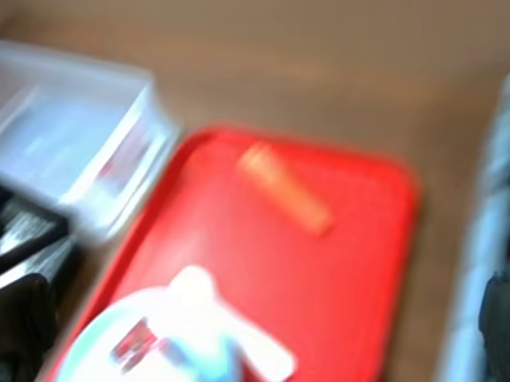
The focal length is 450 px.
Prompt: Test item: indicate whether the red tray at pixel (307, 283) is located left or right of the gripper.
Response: right

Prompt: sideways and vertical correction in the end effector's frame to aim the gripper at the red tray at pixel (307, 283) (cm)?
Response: right 3.9 centimetres, down 26.3 centimetres

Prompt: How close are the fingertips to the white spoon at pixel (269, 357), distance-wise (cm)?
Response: 37.2 centimetres

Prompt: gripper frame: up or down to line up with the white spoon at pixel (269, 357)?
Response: down

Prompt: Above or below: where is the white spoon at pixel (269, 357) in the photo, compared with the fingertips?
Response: below

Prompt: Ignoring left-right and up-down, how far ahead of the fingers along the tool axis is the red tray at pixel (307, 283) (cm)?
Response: 28.5 centimetres

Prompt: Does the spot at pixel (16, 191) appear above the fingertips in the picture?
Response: yes

